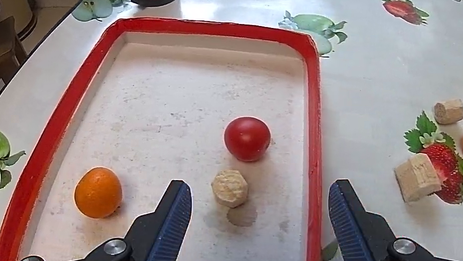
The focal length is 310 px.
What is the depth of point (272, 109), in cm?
26.1
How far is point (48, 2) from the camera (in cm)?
163.9
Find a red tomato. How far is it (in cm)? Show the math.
Pixel: (248, 136)
Edges: (228, 125), (265, 150)
Apparent size = √((265 − 228)² + (150 − 125)²) = 45 px
True size ≈ 3.1 cm
Depth = focal length × true size / apparent size = 310 × 3.1 / 45 = 21.4 cm
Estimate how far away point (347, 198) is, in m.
0.102
